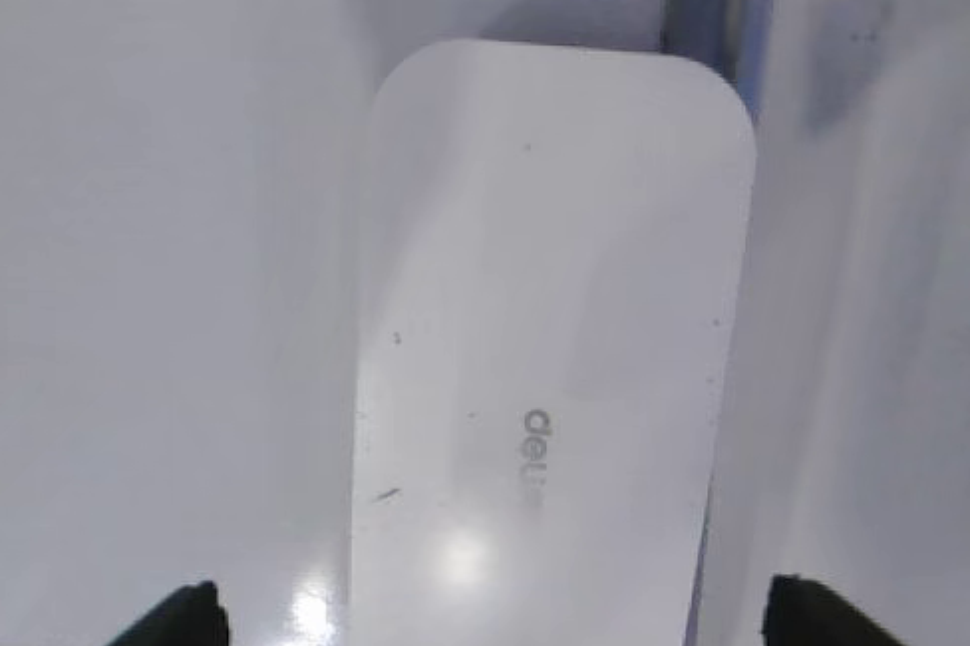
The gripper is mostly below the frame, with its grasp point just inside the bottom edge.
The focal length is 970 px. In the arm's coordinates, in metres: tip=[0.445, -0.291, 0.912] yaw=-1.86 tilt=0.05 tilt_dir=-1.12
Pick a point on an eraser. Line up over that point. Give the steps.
Eraser: at (549, 396)
Going straight down, the gripper lands at: (478, 475)
Error right in the image ≈ 0.012 m
Error up in the image ≈ 0.014 m
Image right, in the arm's axes = (cos(yaw), sin(yaw)) = (cos(-1.86), sin(-1.86)) = (-0.285, -0.958)
Image up, in the arm's axes = (-sin(yaw), cos(yaw)) = (0.958, -0.285)
Move = error right × image right + error up × image up = 0.012 × (-0.285, -0.958) + 0.014 × (0.958, -0.285) = (0.010, -0.015) m
Goal = tip + move = (0.445, -0.291) + (0.010, -0.015) = (0.455, -0.306) m
Distance to move = √(0.010² + (-0.015)²) = 0.018 m
Lined up to begin with (within 0.02 m)? 0.018 < 0.02, so yes
